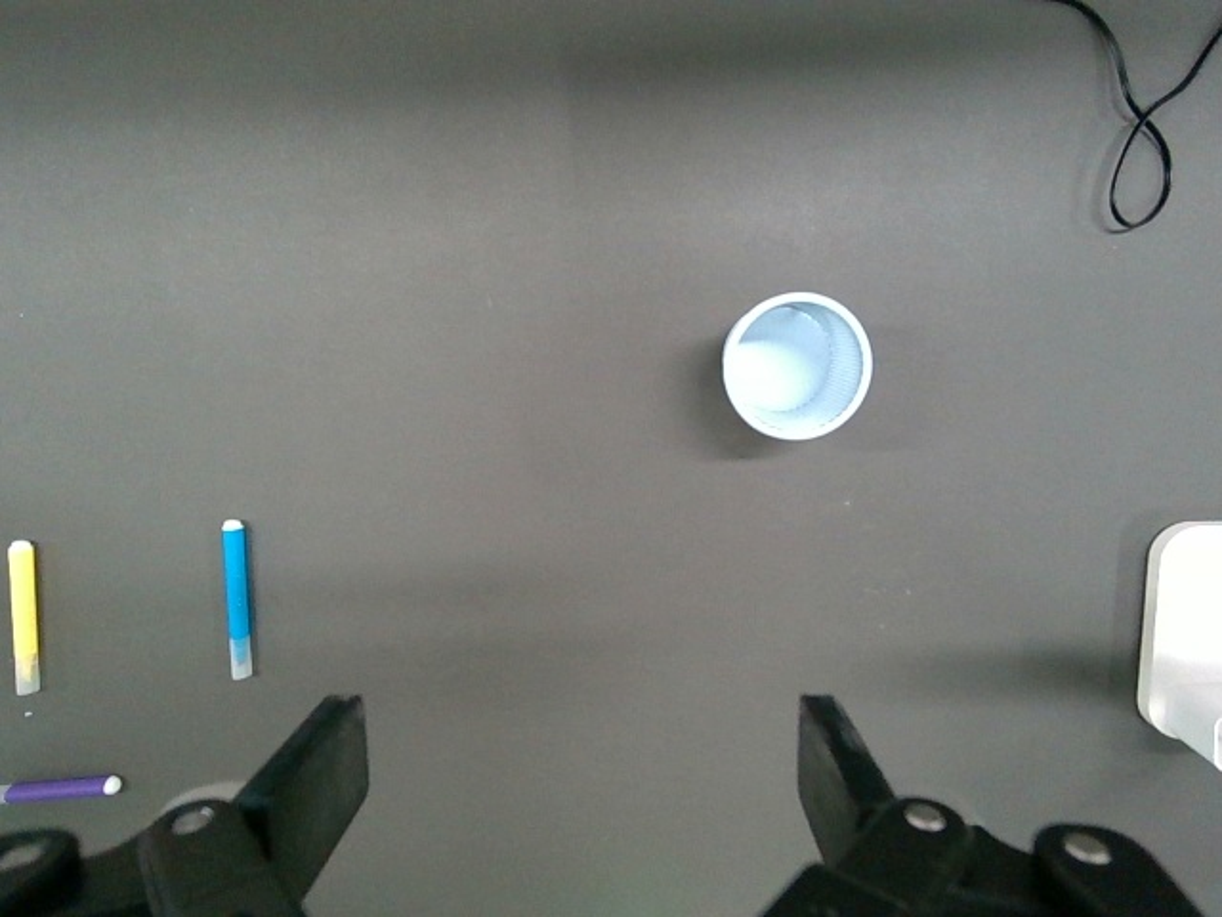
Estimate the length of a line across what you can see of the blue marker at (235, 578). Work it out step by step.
True size ≈ 13.6 cm
Edge pixels: (232, 520), (241, 678)
Size in the image = √((241 - 232)² + (678 - 520)²) = 158 px
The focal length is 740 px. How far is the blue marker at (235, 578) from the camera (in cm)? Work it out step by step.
Depth = focal length × true size / size in the image = 740 × 13.6 / 158 = 63.7 cm
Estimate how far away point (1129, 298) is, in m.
0.532
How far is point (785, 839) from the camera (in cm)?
60.8
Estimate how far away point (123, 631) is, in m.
0.616
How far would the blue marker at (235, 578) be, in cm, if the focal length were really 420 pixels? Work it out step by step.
Depth = focal length × true size / size in the image = 420 × 13.6 / 158 = 36.2 cm
